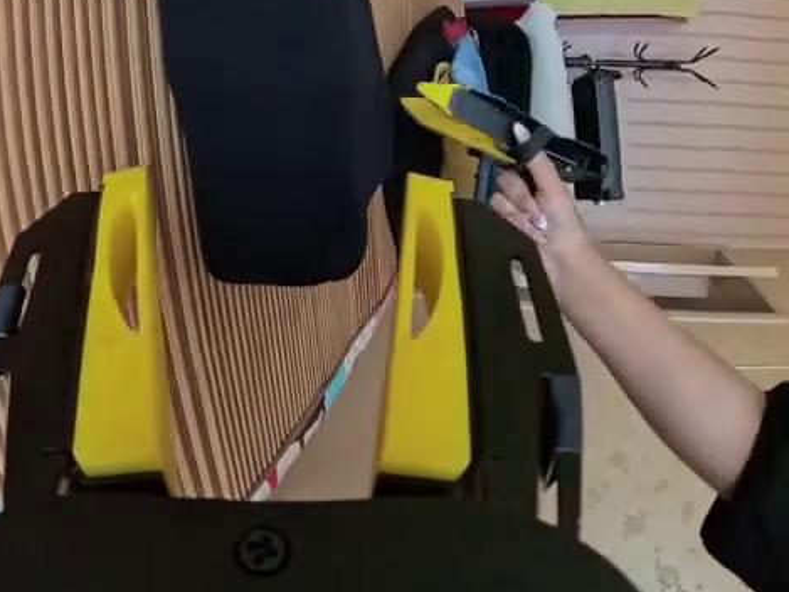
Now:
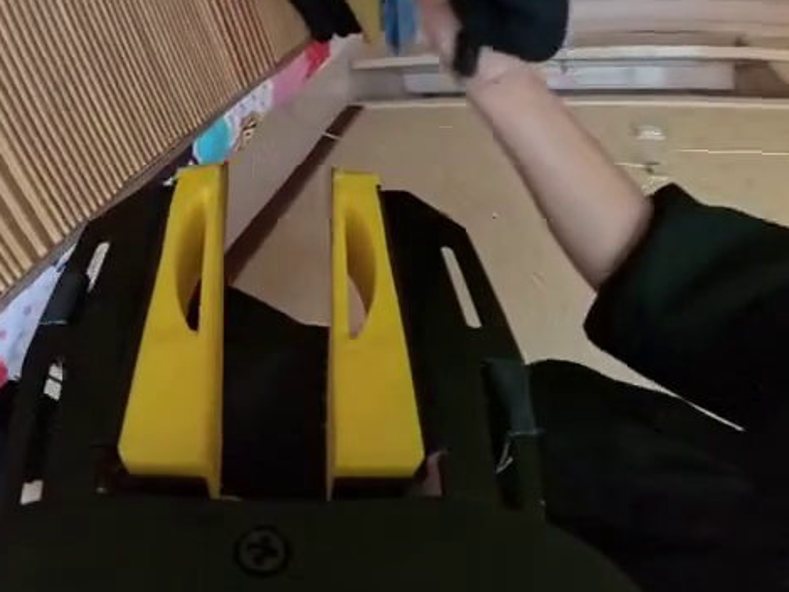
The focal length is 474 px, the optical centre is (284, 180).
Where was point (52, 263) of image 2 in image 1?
hidden
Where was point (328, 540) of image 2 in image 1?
on the gripper
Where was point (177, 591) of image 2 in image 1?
on the gripper
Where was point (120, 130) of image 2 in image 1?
[276, 401]
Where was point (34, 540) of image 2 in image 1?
on the gripper
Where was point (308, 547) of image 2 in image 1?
on the gripper
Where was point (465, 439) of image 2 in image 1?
on the gripper
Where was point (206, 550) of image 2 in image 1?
on the gripper
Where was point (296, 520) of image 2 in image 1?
on the gripper
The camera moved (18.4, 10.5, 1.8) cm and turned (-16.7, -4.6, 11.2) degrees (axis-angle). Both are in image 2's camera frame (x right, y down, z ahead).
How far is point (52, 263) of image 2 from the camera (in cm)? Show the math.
In image 1: hidden, so can't triangulate
Depth by eye ~ 32.1 cm
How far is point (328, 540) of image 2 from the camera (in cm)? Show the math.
In image 1: it moves with the camera, so can't triangulate
Depth by eye ~ 4.6 cm
